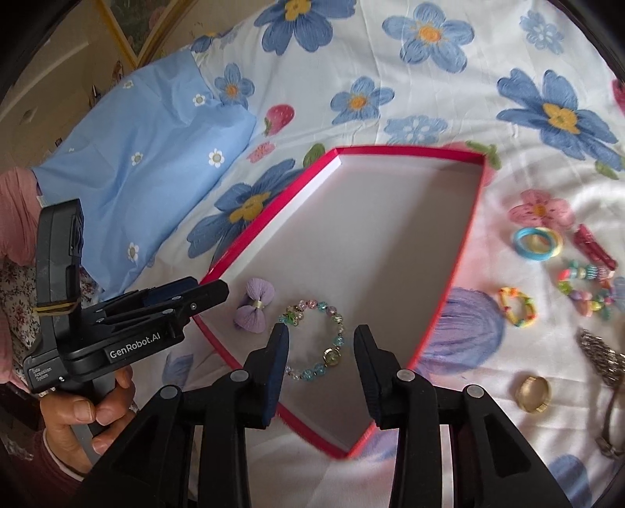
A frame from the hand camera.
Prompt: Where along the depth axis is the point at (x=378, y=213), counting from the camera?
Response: 23.1 cm

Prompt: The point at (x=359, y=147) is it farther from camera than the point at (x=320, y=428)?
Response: Yes

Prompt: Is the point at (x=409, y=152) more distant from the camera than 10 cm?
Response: Yes

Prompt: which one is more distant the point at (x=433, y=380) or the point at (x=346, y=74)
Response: The point at (x=346, y=74)

